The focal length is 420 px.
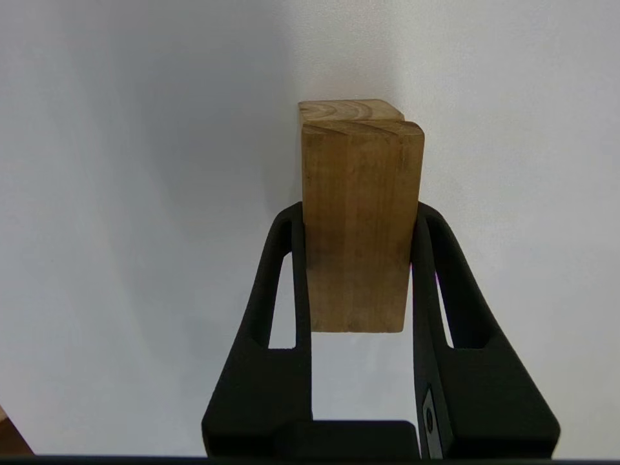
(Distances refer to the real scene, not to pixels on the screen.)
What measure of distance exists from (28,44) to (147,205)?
0.07 metres

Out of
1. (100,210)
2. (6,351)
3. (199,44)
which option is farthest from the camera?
(6,351)

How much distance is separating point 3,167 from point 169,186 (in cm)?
5.9

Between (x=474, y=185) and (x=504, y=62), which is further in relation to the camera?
(x=474, y=185)

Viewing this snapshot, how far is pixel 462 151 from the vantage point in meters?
0.17

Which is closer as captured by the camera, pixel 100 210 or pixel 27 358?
pixel 100 210

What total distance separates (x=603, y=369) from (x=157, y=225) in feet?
0.84

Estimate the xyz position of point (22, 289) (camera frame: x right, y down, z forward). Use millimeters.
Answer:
(-120, 24, 174)

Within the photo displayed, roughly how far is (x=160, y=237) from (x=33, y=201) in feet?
0.16

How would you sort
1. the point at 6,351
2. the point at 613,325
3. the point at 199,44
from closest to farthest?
the point at 199,44 < the point at 6,351 < the point at 613,325

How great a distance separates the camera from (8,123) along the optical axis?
0.482 ft

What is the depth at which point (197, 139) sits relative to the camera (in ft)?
0.51

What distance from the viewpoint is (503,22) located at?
15.1cm

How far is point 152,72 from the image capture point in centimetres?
14.5

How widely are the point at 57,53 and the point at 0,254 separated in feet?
0.28

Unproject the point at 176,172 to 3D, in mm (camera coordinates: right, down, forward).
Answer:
(-51, -23, 161)

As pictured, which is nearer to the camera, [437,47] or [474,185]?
[437,47]

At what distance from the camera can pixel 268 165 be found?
0.16 m

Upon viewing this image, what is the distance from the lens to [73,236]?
0.550ft

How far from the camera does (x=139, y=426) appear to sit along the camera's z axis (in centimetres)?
21.5

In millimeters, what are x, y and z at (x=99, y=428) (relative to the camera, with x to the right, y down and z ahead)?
(-108, 100, 211)

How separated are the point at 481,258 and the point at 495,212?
0.02 meters

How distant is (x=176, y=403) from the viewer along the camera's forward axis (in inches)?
8.33
